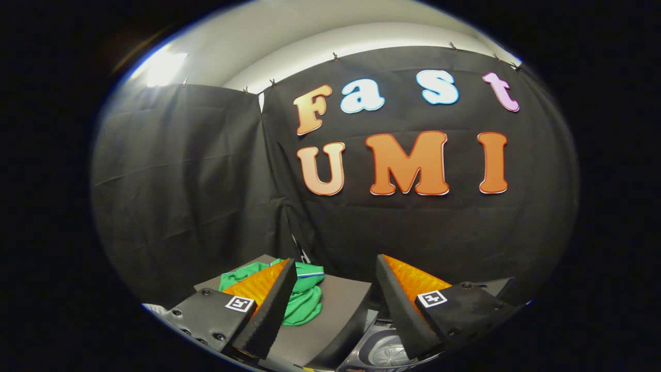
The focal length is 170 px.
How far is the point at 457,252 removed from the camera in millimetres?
599

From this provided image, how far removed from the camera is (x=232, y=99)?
0.719 m

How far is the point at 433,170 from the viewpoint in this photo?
62.8 cm

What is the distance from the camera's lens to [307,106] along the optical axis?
0.864 m

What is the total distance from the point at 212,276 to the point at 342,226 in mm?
886

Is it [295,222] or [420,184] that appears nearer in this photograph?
[420,184]

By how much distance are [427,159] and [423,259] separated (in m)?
0.573

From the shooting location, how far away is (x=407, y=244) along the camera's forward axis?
2.424 feet

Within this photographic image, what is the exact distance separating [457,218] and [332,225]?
26.99 inches

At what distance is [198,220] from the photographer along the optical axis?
62.0cm

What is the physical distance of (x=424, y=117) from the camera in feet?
1.970

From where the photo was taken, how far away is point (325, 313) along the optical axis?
278 millimetres

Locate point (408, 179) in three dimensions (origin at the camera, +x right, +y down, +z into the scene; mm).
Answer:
(325, -50, 691)

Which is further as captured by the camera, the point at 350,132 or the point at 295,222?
the point at 295,222

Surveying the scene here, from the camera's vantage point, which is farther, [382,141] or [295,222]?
[295,222]

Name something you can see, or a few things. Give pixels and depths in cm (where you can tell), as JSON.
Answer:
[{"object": "washing machine", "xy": [384, 351]}, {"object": "green garment", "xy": [301, 302], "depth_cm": 30.3}, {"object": "flat grey board", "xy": [335, 305], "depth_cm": 30.4}]

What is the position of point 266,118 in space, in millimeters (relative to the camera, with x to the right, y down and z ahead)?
(-487, -581, 1007)

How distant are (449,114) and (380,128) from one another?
35.4 cm
